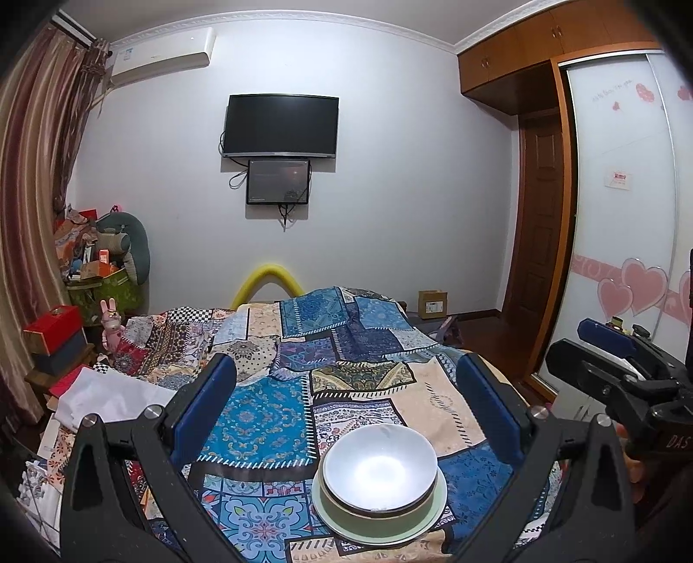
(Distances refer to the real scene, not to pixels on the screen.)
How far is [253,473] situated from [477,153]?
2348mm

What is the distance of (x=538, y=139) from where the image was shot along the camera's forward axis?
5.189 ft

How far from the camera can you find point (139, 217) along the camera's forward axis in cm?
132.4

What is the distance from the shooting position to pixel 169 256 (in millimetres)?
1456

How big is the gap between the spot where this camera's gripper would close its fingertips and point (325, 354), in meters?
0.61

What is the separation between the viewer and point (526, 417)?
2.79 inches

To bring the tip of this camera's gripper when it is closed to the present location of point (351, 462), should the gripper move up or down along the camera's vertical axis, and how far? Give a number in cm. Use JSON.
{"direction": "down", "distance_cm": 21.0}

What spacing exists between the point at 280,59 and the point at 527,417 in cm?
201.6

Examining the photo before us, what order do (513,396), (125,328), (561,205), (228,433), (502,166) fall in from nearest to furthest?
1. (513,396)
2. (228,433)
3. (125,328)
4. (561,205)
5. (502,166)

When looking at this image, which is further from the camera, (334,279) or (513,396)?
(334,279)

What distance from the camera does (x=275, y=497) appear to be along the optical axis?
0.917 ft

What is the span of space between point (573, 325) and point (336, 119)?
1814 mm

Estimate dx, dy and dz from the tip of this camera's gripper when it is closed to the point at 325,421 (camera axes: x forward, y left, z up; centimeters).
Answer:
(30.8, 3.9, -22.4)

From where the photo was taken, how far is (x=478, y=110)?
5.624ft

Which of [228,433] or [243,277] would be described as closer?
[228,433]

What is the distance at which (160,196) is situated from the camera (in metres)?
1.34

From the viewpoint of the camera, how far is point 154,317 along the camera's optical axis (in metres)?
0.90

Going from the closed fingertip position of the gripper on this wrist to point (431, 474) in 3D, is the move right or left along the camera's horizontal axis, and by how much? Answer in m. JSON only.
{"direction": "right", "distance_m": 0.100}

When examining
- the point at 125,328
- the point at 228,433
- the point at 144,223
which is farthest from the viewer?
the point at 144,223

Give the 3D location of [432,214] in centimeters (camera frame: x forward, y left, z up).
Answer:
(186.2, -63.3, 48.9)

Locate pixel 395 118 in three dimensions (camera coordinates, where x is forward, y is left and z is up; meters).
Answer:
(1.596, -0.333, 1.127)

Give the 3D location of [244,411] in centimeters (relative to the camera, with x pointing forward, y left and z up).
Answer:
(44.7, 20.1, -25.6)

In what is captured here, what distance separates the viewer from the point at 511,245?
2086mm

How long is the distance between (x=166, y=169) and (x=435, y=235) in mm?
1951

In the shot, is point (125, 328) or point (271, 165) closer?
point (125, 328)

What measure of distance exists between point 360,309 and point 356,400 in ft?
1.63

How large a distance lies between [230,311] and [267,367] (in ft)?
1.77
